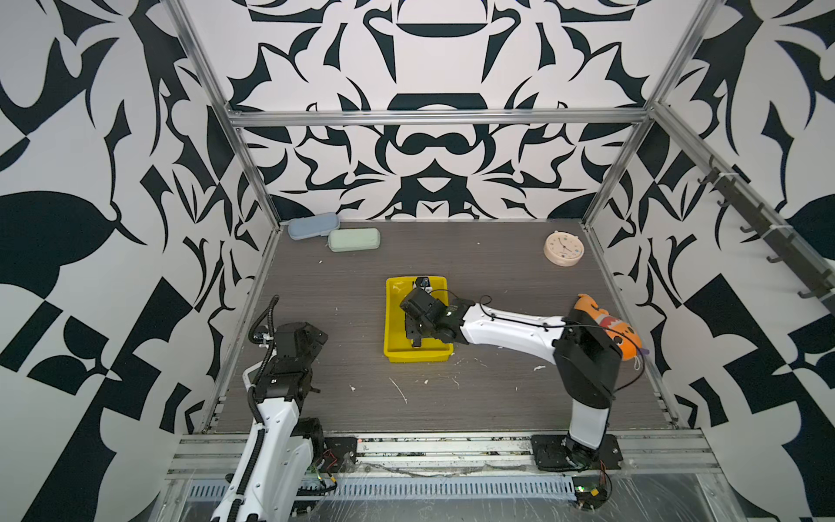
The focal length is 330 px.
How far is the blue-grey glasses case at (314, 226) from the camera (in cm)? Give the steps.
Opposite edges: (288, 230), (339, 222)
Real span: about 17.8 cm
Span in pixels = sqrt((339 - 288)^2 + (230 - 222)^2) = 52 px
Depth = focal length * real span / span in pixels = 330 * 17.8 / 52 = 113.0 cm
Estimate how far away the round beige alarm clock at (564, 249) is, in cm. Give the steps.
Opposite edges: (543, 246), (584, 252)
Real span: about 13.6 cm
Span in pixels = sqrt((584 - 543)^2 + (252 - 246)^2) = 41 px
Depth = focal length * real span / span in pixels = 330 * 13.6 / 41 = 109.5 cm
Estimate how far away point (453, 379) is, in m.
0.868
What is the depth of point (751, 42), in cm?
67.3
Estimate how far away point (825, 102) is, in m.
0.550
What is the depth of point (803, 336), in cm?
59.3
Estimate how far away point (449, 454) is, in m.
0.763
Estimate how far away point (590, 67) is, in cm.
86.1
